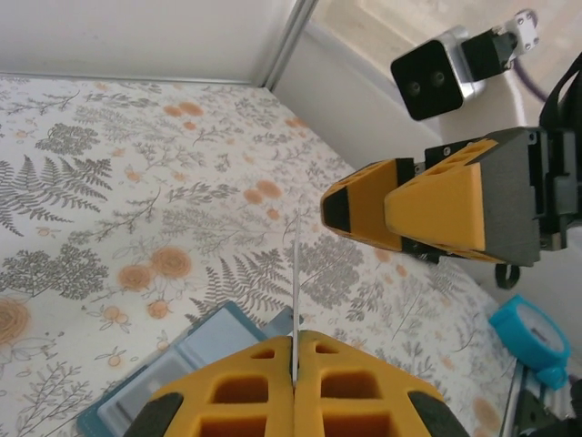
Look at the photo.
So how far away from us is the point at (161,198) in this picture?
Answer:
42.5 cm
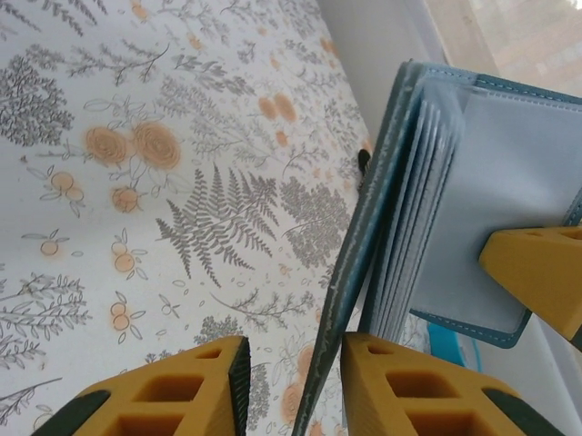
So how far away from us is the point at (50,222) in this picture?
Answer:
20.2 cm
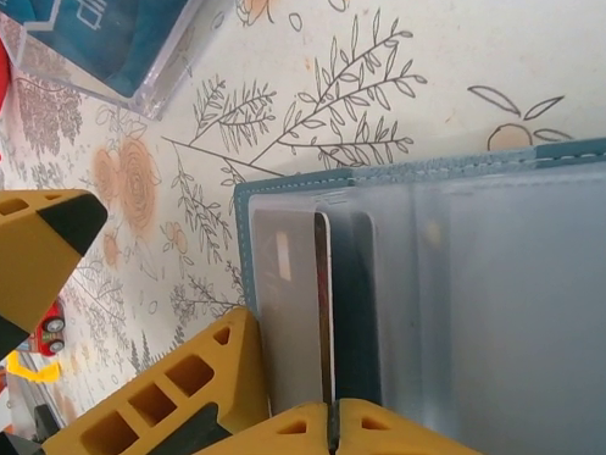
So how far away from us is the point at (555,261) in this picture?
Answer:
7.8 cm
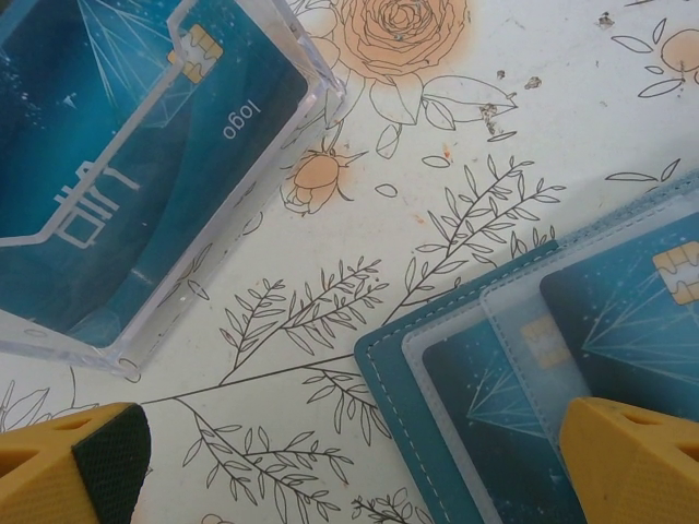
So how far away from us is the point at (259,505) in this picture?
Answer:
11.2 cm
